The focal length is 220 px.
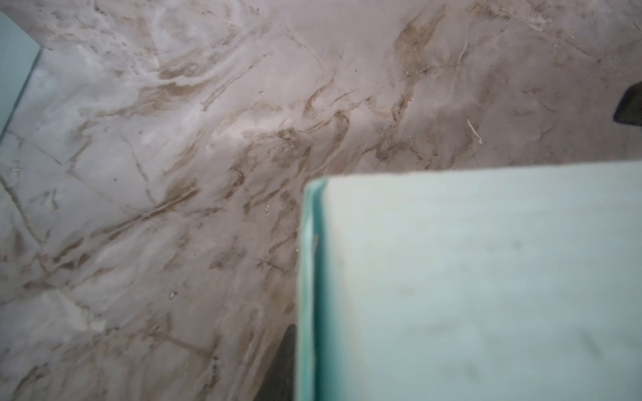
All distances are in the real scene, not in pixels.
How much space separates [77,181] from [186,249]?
0.070 meters

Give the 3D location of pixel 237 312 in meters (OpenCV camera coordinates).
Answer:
(-0.042, 0.051, 0.120)

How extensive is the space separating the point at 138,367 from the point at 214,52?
0.173m

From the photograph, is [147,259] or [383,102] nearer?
[147,259]

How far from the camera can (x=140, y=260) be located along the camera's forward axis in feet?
0.396

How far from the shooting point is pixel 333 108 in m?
0.146

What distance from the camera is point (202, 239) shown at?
0.411 feet

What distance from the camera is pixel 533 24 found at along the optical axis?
17.2 cm

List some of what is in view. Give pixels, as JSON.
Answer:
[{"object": "raised panel", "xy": [478, 284]}]

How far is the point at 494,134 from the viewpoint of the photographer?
153mm

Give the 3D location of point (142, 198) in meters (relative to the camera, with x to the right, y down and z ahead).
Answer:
(-0.098, -0.007, 0.126)

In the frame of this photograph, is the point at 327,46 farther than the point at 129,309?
Yes

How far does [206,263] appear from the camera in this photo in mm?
123

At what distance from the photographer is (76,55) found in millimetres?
137

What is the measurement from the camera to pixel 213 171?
132mm

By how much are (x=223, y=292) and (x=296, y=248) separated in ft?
0.146
